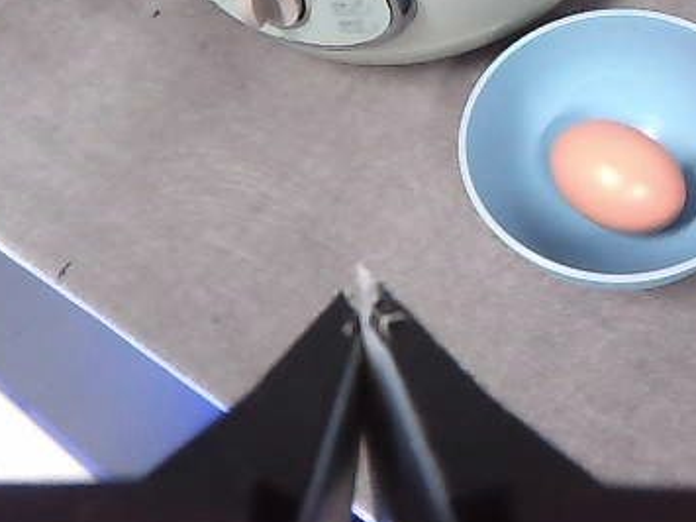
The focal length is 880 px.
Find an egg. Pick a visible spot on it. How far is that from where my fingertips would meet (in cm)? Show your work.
Where the fingertips would meet: at (365, 311), depth ≈ 13.4 cm
Egg: at (614, 173), depth ≈ 35.8 cm
Ahead = object depth − fingertip depth = 35.8 − 13.4 = 22.4 cm
Right of the fingertips ≈ 10.0 cm
Down from the fingertips ≈ -1.3 cm
Distance = √(ahead² + right² + down²) = √(22.4² + 10.0² + (-1.3)²) = 24.6 cm
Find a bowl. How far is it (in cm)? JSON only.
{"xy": [653, 73], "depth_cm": 38.2}
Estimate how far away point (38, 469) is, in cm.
41.1
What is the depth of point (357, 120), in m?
0.443
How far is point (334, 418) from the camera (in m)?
0.093
